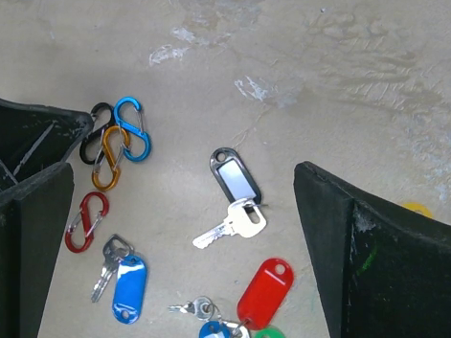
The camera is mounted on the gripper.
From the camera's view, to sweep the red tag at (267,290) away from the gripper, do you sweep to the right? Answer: yes
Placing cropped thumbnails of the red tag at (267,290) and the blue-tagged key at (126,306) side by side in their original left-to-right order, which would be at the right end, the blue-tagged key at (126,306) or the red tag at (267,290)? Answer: the red tag
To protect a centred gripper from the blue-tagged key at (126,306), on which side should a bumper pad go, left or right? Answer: left
